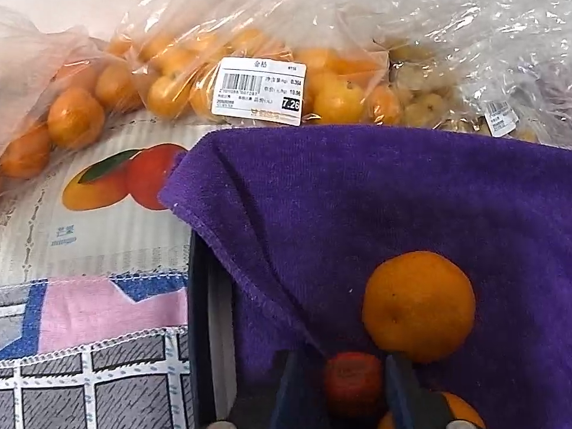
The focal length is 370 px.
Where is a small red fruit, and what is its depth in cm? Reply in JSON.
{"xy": [354, 384], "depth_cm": 12.2}
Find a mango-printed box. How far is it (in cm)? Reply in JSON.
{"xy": [98, 208], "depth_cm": 16.1}
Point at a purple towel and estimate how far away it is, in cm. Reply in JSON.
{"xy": [464, 195], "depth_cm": 19.3}
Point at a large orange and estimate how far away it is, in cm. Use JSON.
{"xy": [418, 305], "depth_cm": 12.3}
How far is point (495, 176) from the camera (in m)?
0.195
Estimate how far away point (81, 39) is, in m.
0.163
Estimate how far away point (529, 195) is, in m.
0.206
